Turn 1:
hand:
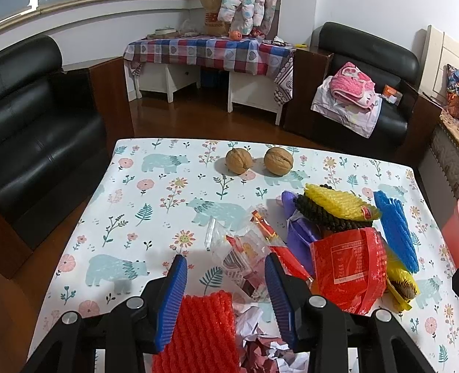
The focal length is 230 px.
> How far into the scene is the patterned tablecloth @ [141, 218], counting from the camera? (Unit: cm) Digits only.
23.6
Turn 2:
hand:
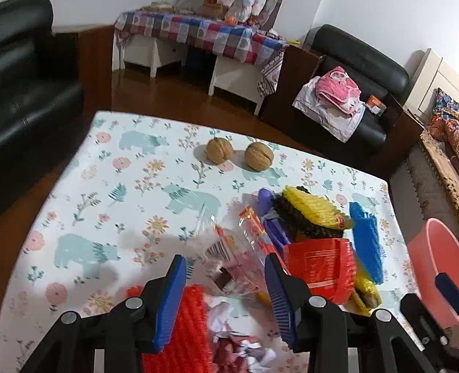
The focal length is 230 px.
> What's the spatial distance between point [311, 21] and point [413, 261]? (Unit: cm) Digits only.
182.2
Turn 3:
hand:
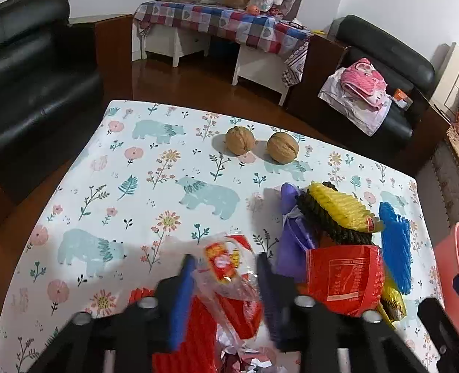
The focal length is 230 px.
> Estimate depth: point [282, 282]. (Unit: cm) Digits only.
8.7
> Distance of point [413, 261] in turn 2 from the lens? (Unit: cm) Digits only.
27.3
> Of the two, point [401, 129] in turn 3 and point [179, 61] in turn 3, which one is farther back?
point [179, 61] in turn 3
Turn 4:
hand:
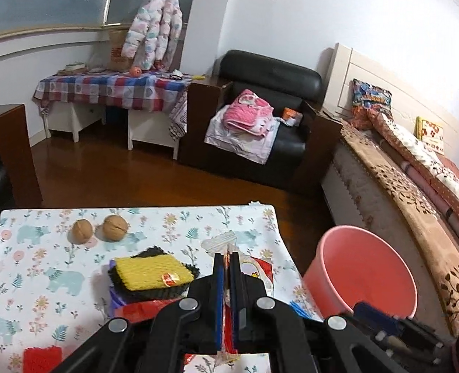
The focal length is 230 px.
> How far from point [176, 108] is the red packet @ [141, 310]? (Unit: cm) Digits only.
125.2
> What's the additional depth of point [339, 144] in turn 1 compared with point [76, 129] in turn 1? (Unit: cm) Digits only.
52.0
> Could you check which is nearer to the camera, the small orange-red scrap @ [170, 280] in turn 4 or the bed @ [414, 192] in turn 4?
small orange-red scrap
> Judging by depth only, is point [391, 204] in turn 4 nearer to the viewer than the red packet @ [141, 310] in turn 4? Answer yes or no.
No
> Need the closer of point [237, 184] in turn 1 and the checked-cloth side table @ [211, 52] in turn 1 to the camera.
point [237, 184] in turn 1
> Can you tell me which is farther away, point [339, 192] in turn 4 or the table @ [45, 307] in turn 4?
point [339, 192] in turn 4
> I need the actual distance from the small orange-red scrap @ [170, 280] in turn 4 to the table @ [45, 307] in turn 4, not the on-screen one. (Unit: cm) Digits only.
17.9
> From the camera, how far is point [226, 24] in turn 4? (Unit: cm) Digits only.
154.5
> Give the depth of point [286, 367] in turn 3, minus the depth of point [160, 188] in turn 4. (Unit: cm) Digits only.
-110.9
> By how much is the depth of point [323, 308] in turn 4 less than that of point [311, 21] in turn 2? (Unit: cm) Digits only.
108.3
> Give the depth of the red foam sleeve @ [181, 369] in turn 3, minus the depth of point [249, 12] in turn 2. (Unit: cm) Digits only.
-111.7
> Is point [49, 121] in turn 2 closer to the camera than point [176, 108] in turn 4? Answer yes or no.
Yes
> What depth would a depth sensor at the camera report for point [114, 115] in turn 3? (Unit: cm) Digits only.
27.2
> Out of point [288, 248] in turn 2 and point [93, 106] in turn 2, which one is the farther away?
point [93, 106] in turn 2
